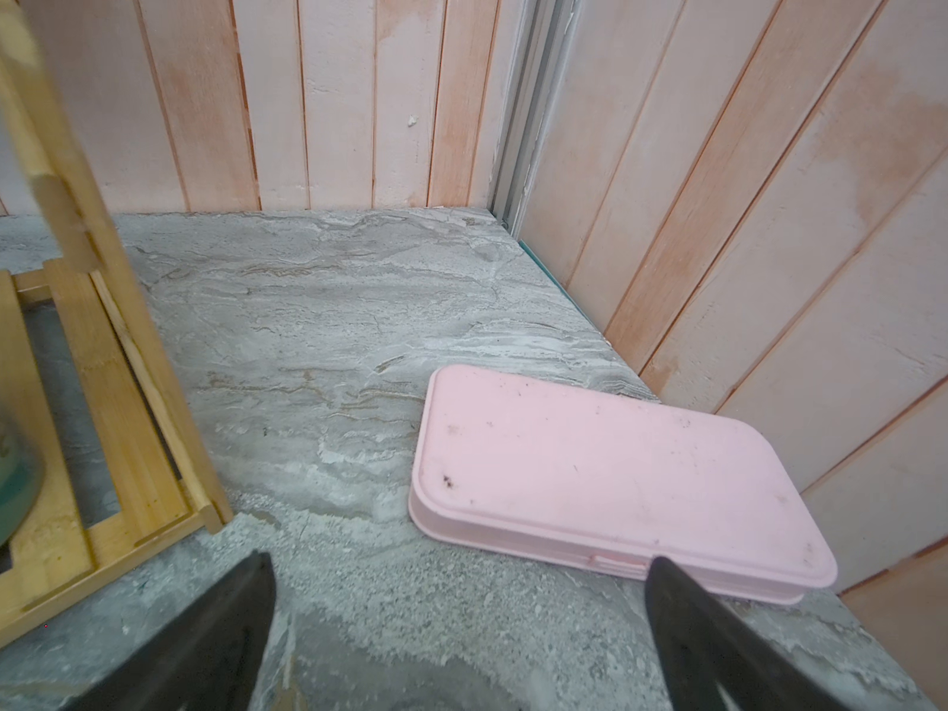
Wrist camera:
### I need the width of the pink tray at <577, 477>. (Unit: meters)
0.093 meters, roughly.

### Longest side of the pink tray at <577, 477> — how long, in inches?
close to 8.1 inches

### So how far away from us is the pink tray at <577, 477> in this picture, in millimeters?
Looks like 196 millimeters.

